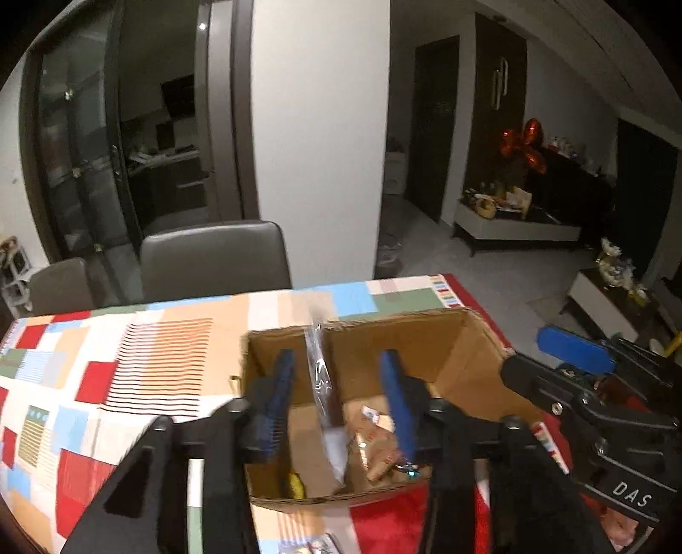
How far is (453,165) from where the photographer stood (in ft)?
7.12

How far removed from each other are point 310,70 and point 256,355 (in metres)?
1.14

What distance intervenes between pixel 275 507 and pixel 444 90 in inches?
120.28

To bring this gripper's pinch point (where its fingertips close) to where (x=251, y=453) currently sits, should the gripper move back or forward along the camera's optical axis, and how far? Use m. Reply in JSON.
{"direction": "back", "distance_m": 0.063}

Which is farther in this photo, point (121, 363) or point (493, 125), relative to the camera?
point (493, 125)

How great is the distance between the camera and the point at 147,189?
247.1 centimetres

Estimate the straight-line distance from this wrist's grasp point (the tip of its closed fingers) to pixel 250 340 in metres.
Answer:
0.12

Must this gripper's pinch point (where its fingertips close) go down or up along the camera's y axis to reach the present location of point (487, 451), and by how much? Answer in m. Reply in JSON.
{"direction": "down", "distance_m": 0.018}

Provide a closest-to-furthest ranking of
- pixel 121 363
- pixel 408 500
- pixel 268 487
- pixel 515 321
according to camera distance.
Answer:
pixel 268 487, pixel 408 500, pixel 121 363, pixel 515 321

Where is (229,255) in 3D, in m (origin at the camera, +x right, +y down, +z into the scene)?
(-0.239, -0.076, 0.537)

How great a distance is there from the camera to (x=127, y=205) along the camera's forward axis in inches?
40.54

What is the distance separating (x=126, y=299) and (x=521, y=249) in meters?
3.61

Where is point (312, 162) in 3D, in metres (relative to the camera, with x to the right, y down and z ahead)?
(-0.116, -0.576, 1.080)

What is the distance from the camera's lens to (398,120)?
112.90 inches

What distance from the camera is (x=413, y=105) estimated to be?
259.6 cm

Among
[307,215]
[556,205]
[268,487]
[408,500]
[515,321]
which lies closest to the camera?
[268,487]

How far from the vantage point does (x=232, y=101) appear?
86.2 cm

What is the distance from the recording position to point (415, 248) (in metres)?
2.18

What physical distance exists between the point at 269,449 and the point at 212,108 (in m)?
1.45

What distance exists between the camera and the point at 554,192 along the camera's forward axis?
2.07m

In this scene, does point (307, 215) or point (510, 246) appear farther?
point (510, 246)

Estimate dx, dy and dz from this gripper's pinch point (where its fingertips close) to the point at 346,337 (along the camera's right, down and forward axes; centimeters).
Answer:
(0.8, 1.1, 11.6)

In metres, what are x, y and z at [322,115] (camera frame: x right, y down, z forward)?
(-0.069, -0.754, 0.950)

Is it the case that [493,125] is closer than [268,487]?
No

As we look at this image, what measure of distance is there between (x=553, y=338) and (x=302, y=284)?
1418 millimetres

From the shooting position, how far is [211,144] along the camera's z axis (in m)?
1.11

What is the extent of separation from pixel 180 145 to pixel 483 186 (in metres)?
3.61
